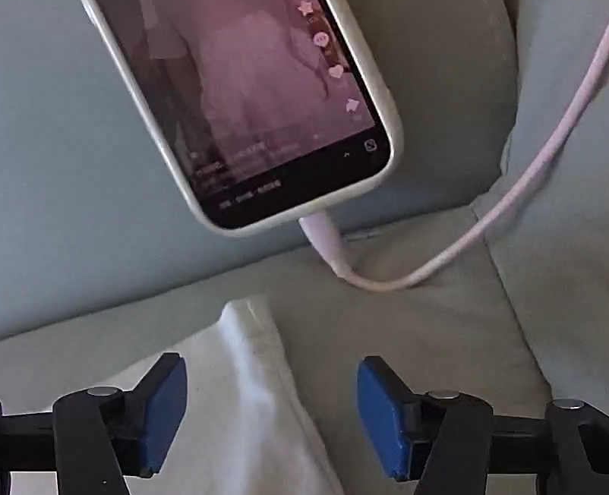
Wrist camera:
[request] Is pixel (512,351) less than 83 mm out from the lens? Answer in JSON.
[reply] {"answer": false}
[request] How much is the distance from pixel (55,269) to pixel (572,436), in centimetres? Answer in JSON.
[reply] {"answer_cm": 21.5}
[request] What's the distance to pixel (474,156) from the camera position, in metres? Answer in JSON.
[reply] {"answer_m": 0.184}
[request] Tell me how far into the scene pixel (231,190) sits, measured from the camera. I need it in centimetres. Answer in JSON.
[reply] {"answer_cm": 19.0}
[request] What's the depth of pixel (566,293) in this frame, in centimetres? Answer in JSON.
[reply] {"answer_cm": 15.1}
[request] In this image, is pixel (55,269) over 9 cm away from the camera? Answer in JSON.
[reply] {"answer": true}
